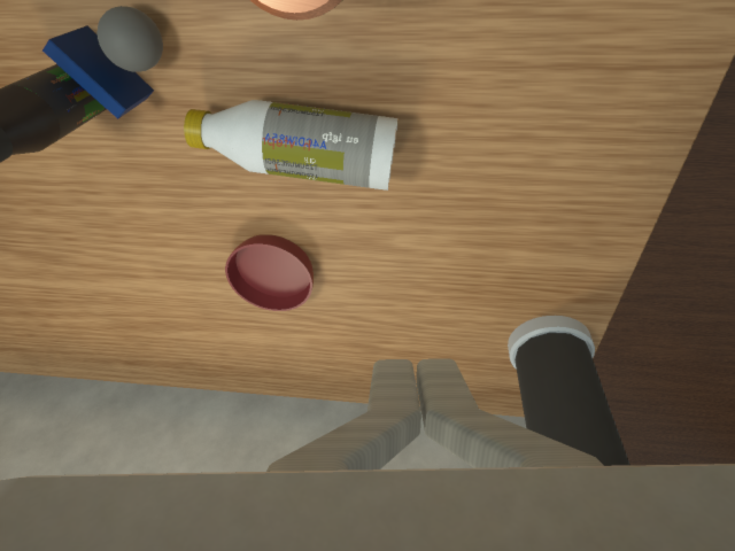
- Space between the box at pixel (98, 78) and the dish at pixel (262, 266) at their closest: 0.150 m
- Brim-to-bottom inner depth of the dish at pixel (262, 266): 0.018 m
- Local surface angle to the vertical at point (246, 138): 69°
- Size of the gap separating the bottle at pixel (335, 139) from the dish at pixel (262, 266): 0.086 m
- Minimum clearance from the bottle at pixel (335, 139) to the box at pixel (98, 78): 0.042 m
